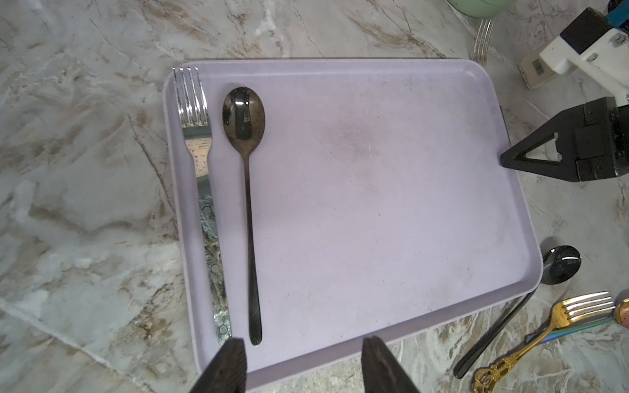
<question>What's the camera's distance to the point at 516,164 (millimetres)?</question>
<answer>about 311mm</answer>
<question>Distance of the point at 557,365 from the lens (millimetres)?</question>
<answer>about 309mm</answer>
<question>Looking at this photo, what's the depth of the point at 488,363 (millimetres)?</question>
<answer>about 283mm</answer>
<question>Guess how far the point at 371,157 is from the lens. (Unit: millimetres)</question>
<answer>about 276mm</answer>
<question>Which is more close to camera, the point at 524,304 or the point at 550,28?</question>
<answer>the point at 524,304</answer>
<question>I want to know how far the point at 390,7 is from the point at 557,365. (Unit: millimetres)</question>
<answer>about 441mm</answer>
